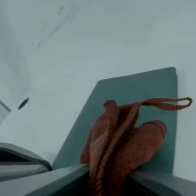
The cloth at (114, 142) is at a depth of 93 mm.
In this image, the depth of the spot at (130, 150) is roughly 91 mm.
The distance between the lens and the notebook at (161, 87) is 166 mm.
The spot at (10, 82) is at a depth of 700 mm.
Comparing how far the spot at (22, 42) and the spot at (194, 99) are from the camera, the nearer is the spot at (194, 99).
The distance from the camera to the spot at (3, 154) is 153 mm.
